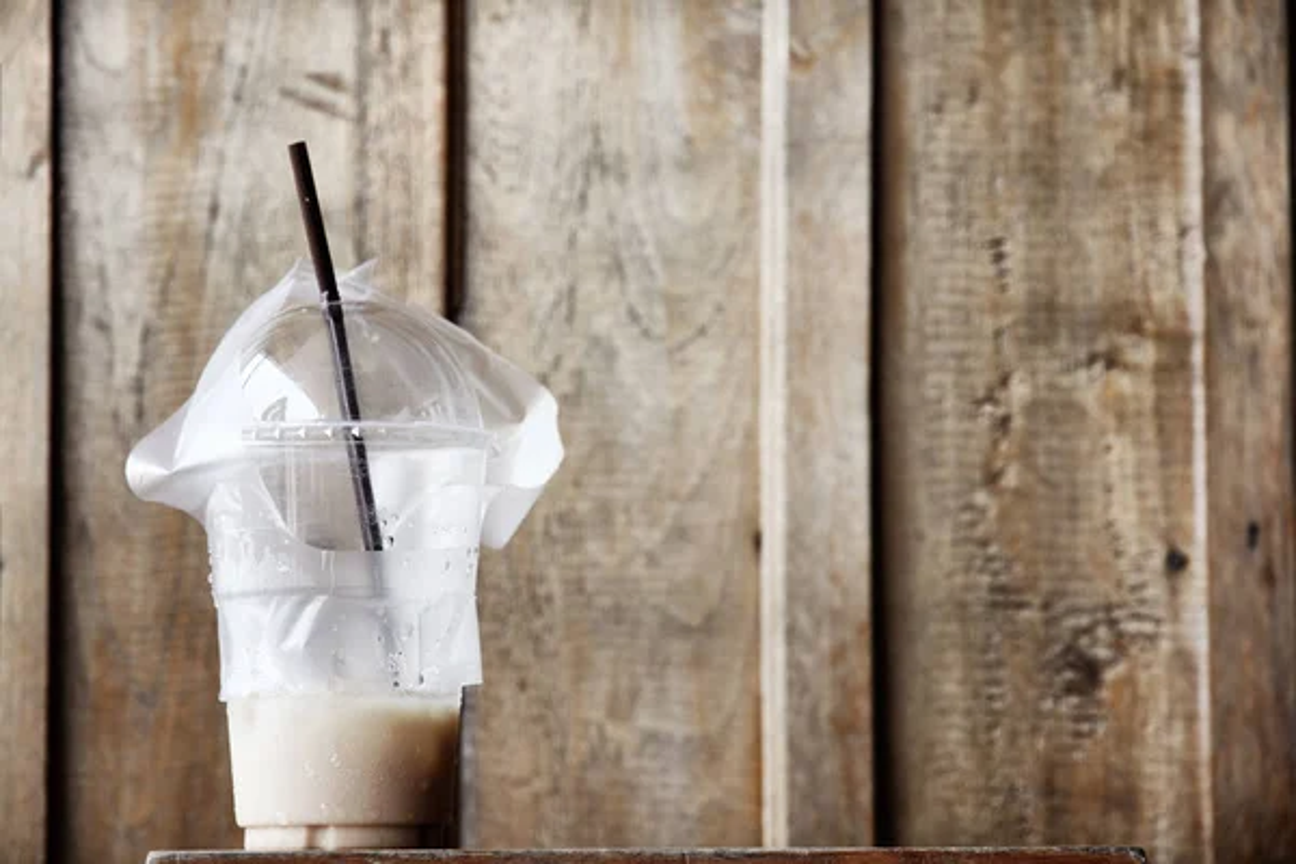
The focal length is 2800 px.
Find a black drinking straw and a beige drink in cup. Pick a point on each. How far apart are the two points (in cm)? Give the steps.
Black drinking straw: at (335, 340), depth ≈ 94.8 cm
Beige drink in cup: at (327, 582), depth ≈ 93.7 cm
Difference across the image ≈ 8.1 cm
Depth difference = 94.8 − 93.7 = 1.1 cm
Straight-line distance = √(difference across the image² + depth difference²) = √(8.1² + 1.1²) = 8.2 cm
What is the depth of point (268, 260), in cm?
116.0
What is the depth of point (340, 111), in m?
1.163
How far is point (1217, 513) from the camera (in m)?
1.160
